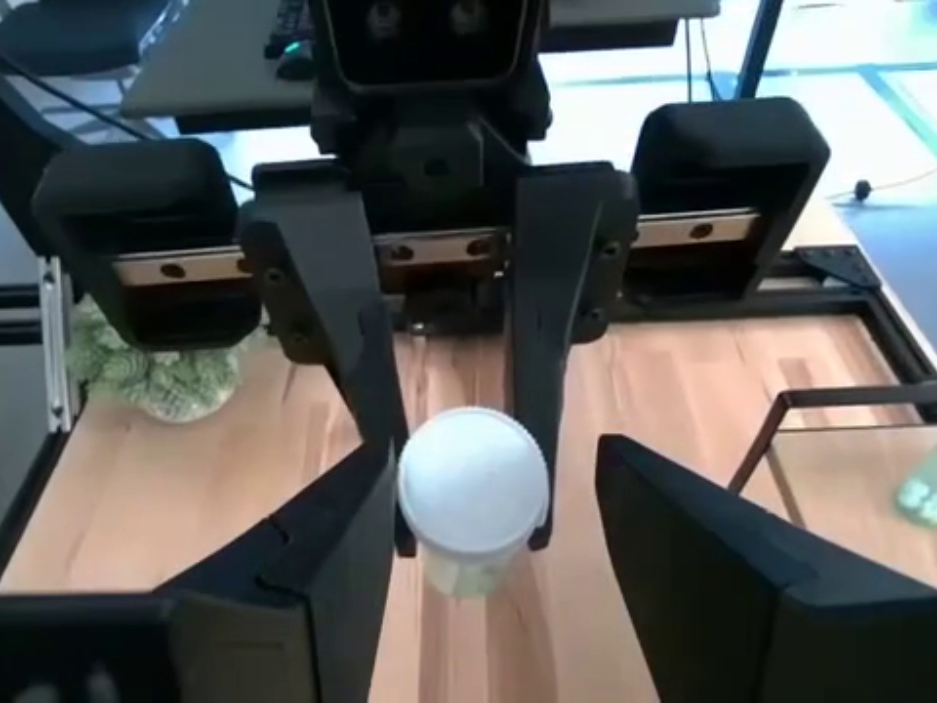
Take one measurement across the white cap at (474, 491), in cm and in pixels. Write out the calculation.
Actual size ≈ 2.6 cm
Edges: (474, 409), (474, 561)
Size in pixels = 561 - 409 = 152 px
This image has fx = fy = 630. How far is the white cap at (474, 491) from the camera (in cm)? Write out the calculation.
Distance = focal length × actual size / size in pixels = 630 × 2.6 / 152 = 10.8 cm
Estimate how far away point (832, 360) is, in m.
0.563
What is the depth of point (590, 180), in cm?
14.5
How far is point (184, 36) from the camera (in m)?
0.985
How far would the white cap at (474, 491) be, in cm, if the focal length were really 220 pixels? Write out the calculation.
Distance = focal length × actual size / size in pixels = 220 × 2.6 / 152 = 3.8 cm
